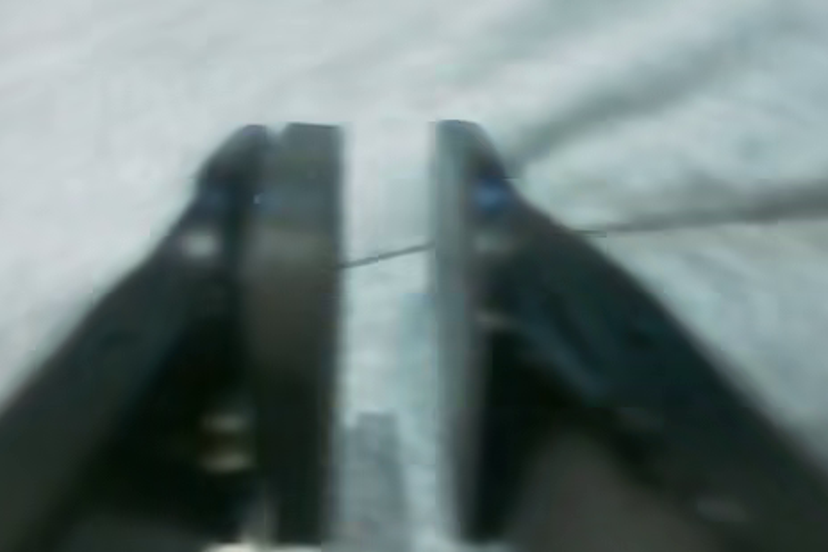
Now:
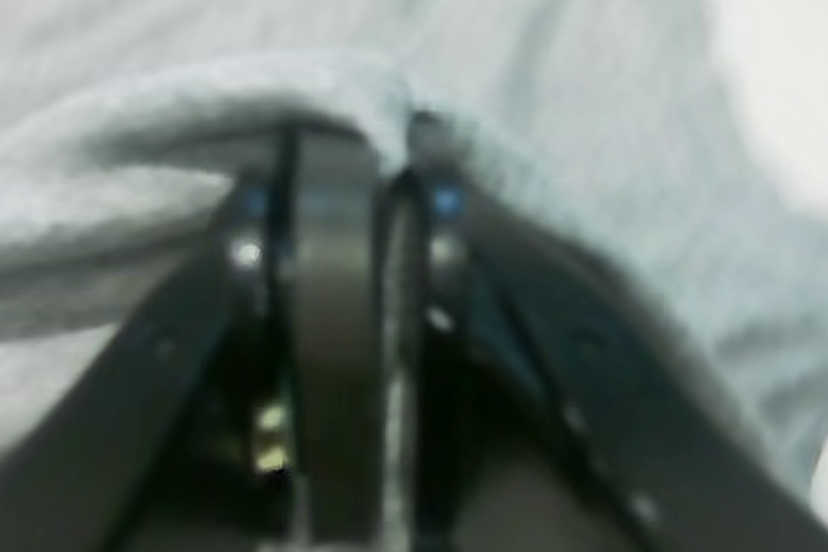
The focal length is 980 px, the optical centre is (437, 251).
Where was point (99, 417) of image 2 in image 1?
on the gripper
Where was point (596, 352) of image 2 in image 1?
on the gripper
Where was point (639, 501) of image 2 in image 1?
on the gripper
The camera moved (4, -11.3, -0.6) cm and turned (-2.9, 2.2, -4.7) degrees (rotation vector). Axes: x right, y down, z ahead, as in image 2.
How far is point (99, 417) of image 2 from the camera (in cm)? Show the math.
Match in image 1: it moves with the camera, so can't triangulate
Depth ≈ 7.6 cm
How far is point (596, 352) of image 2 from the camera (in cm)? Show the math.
Match in image 1: it moves with the camera, so can't triangulate
Depth ≈ 8.2 cm
